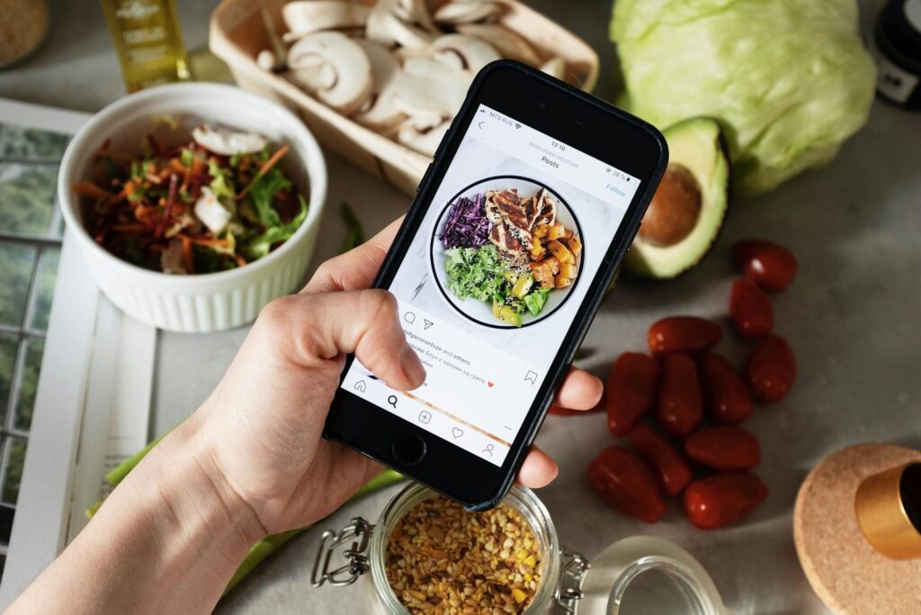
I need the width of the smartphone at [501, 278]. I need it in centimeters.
The estimated width of the smartphone at [501, 278] is 7.0 cm.
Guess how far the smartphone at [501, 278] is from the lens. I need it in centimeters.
The z-distance from the camera to the smartphone at [501, 278] is 45.9 cm.
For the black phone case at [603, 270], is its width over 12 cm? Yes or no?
no
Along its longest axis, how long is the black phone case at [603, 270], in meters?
Measured along its longest side, the black phone case at [603, 270] is about 0.146 m.
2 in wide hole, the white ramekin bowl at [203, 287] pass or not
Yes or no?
no
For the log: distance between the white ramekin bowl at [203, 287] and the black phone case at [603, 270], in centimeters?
The real-world distance between the white ramekin bowl at [203, 287] and the black phone case at [603, 270] is approximately 15.7 cm.
